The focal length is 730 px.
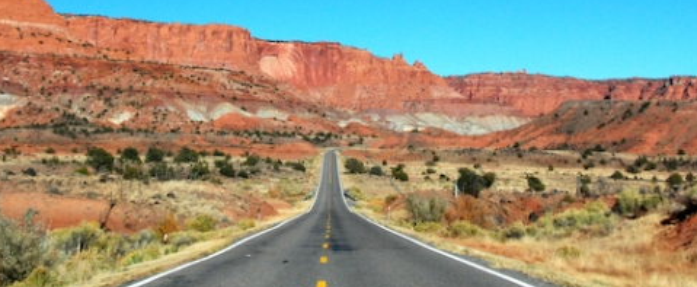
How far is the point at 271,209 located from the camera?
53657 mm

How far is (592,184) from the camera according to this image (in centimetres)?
5302

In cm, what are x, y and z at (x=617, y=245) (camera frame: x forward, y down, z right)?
(2065, 290, 766)

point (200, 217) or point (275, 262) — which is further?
point (200, 217)

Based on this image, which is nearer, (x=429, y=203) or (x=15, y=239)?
(x=15, y=239)

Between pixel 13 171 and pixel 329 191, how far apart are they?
90.7ft

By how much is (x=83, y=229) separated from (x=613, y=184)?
36.4 m

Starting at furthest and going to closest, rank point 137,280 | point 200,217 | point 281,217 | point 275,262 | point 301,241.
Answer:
1. point 281,217
2. point 200,217
3. point 301,241
4. point 275,262
5. point 137,280

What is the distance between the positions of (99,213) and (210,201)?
10631 millimetres

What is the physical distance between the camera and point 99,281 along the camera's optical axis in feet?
39.1

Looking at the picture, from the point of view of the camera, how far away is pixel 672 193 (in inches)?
1176

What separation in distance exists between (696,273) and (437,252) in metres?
5.66

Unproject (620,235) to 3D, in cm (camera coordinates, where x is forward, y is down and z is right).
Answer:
(2194, 277, 822)

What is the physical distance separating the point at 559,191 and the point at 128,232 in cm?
2978

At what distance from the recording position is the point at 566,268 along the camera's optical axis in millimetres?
14348

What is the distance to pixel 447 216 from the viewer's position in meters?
34.6

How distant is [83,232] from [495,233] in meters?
15.2

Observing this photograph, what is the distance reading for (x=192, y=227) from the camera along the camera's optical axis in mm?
32758

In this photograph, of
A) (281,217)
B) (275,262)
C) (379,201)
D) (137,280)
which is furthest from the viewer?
(379,201)

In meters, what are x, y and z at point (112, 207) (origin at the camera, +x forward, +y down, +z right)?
(40.15, 3.50, -12.86)

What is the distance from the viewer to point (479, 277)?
11.9m

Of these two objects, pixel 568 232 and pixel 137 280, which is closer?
pixel 137 280

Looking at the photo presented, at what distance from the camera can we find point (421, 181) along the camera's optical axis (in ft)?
253
